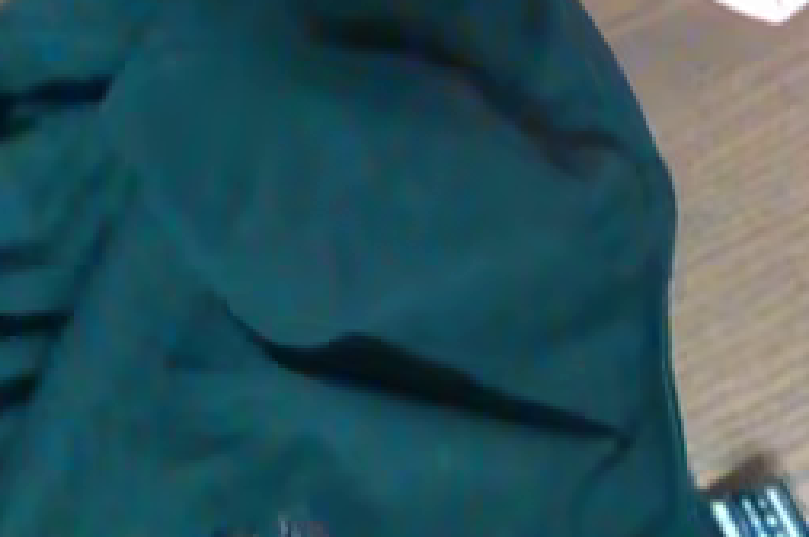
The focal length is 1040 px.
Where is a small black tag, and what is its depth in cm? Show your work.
Location: (759, 513)
Edge pixels: (724, 533), (801, 512)
Span in pixels = sqrt((801 - 724)**2 + (533 - 512)**2) = 80 px
Physical span ~ 2.2 cm
Distance = focal length * physical span / span in pixels = 1040 * 2.2 / 80 = 28.6 cm
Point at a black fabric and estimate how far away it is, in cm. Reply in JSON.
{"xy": [196, 238], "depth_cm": 30.9}
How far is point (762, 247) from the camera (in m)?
0.303
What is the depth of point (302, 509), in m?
0.307
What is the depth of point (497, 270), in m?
0.301
